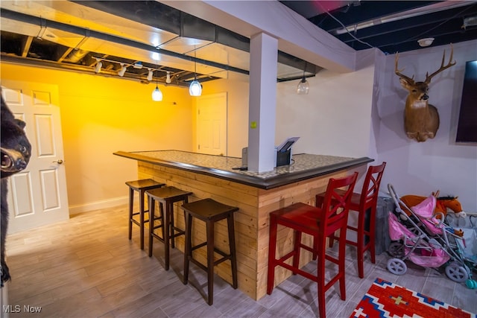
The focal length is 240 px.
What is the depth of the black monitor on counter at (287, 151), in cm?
241.2
